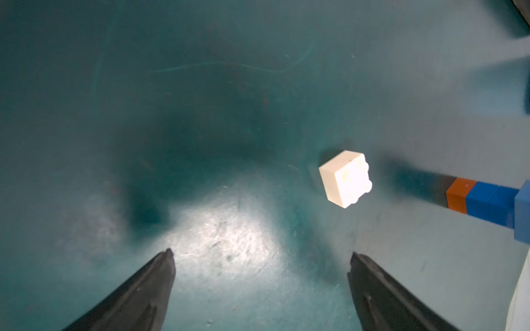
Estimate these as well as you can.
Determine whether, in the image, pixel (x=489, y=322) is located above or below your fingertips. Below.
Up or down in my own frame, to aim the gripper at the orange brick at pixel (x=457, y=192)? Down.
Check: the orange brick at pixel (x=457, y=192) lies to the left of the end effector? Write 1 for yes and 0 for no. 0
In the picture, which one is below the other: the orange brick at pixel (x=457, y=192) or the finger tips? The finger tips.
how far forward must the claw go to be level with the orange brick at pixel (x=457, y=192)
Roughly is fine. 13 cm.
